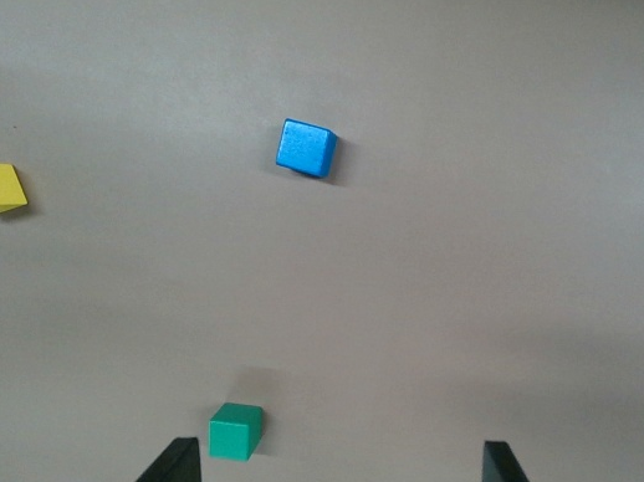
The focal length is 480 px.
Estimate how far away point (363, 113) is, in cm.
54.4
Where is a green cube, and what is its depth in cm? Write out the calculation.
Location: (235, 431)
Opposite edges: (232, 460), (237, 404)
Size in the image = sqrt((237 - 232)**2 + (460 - 404)**2) = 56 px
True size ~ 6.7 cm
Distance from the camera = focal length * true size / size in the image = 480 * 6.7 / 56 = 57.4 cm
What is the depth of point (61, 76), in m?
0.558
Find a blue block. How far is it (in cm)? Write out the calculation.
Location: (307, 148)
Opposite edges: (278, 141), (334, 156)
Size in the image = sqrt((334 - 278)**2 + (156 - 141)**2) = 58 px
True size ~ 6.1 cm
Distance from the camera = focal length * true size / size in the image = 480 * 6.1 / 58 = 50.5 cm
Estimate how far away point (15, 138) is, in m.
0.575
